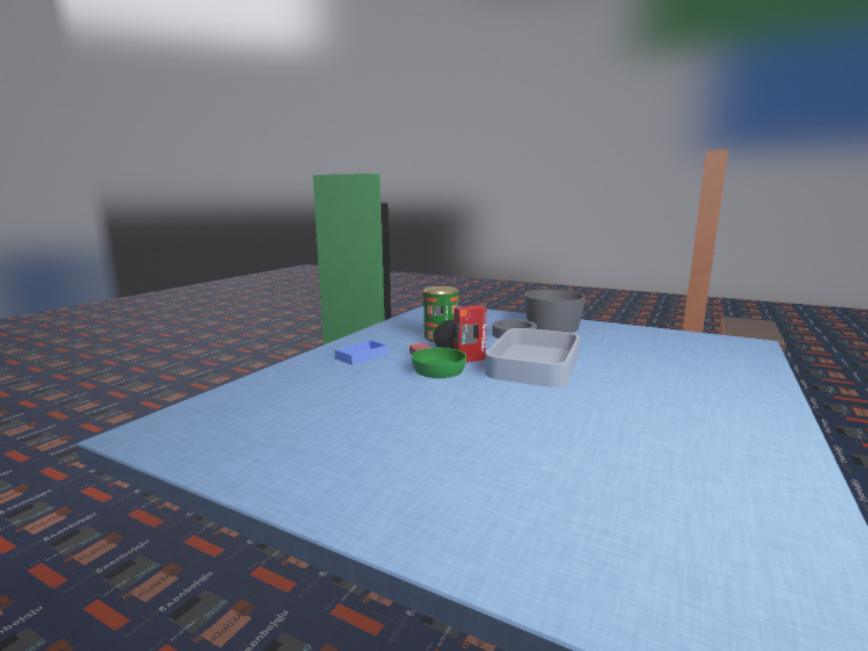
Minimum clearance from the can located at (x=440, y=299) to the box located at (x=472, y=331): 106 millimeters
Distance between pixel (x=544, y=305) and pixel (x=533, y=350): 161 millimeters
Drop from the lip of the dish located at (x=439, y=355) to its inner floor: 22 millimeters
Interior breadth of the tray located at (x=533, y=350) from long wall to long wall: 129 millimeters
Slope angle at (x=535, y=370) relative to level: 90°
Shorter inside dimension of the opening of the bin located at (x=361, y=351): 49 millimeters
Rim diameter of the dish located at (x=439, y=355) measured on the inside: 93 millimeters
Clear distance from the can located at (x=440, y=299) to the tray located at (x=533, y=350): 117 millimeters
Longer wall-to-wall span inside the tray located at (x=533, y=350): 190 millimeters
